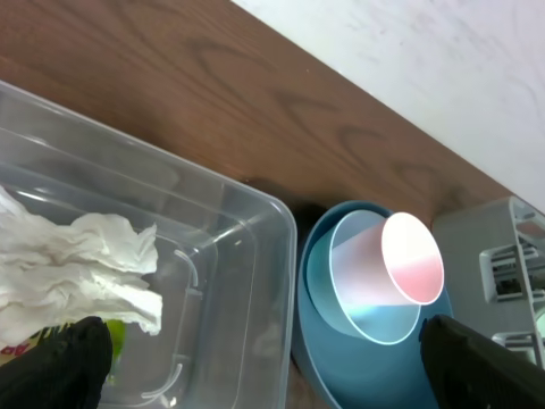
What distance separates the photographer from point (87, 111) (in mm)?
288

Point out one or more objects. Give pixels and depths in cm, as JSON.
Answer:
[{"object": "tub", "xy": [237, 227], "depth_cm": 26.3}]

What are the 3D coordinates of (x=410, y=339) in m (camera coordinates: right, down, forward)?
(0.142, 0.139, 0.382)

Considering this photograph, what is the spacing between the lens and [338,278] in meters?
0.31

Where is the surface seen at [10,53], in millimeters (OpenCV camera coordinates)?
(-197, -113, 269)

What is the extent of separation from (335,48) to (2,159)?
0.40 m

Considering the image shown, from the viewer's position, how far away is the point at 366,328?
12.38 inches

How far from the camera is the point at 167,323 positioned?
261 millimetres

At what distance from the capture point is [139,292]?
0.23 meters

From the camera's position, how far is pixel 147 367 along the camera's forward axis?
0.799 ft

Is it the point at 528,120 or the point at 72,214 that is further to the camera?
the point at 528,120

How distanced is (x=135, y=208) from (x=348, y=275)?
0.18 metres

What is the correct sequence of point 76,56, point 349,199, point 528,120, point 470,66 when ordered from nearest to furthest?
point 76,56 → point 349,199 → point 470,66 → point 528,120

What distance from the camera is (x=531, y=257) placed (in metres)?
0.56

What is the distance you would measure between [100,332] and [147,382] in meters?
0.17

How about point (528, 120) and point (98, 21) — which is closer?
point (98, 21)

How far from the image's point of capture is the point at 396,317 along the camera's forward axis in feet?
1.08

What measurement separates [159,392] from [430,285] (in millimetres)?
226
